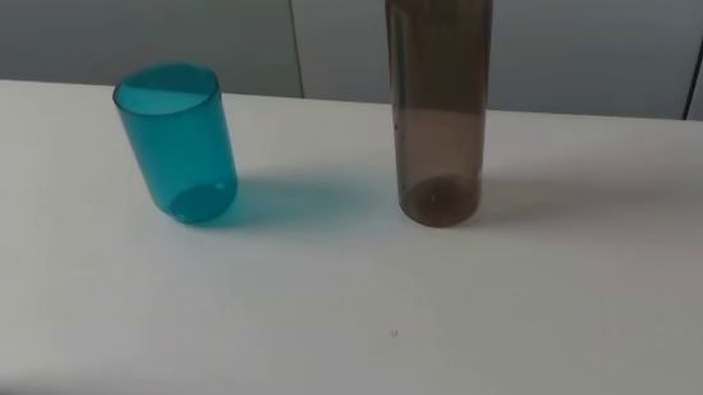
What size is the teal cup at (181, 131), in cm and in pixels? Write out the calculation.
Physical size ≈ 11.3 cm
Endpoints: (155, 65), (215, 217)
Size in pixels = √((215 − 155)² + (217 − 65)²) = 163 px
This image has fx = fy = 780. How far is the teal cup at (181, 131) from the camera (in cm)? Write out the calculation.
Depth = focal length × physical size / size in pixels = 780 × 11.3 / 163 = 54.1 cm
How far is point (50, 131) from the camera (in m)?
0.648
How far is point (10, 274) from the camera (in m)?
0.533
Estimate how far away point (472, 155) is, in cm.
53.5
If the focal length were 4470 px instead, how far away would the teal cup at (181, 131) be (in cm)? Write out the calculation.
Depth = focal length × physical size / size in pixels = 4470 × 11.3 / 163 = 309.9 cm
